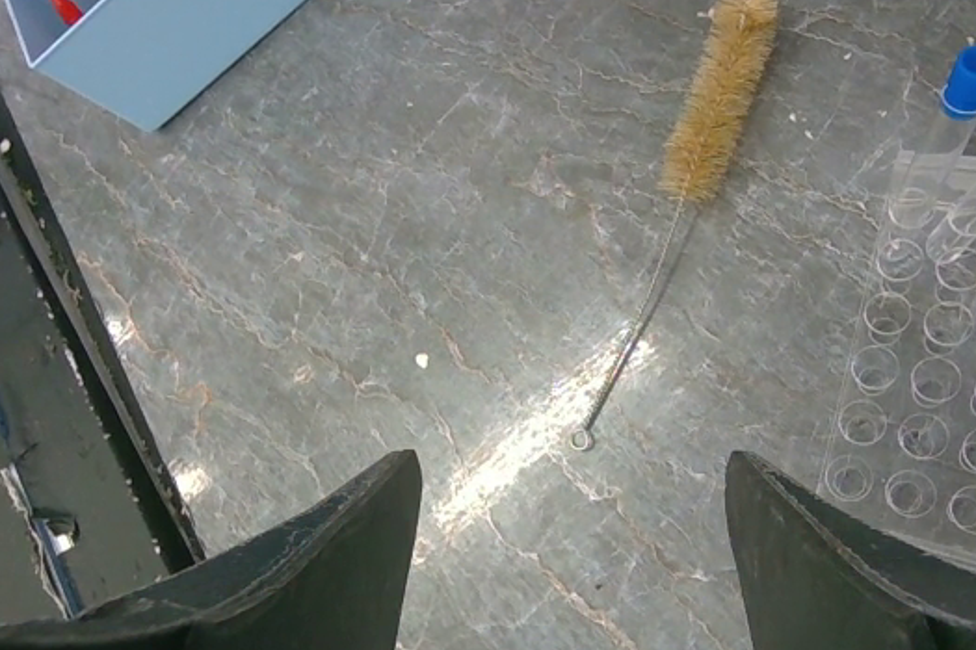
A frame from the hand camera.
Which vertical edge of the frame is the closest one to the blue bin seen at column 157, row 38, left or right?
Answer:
Left
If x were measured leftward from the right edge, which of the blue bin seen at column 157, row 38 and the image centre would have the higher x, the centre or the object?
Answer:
The object
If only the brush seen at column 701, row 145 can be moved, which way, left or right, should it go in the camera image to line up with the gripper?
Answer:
Left
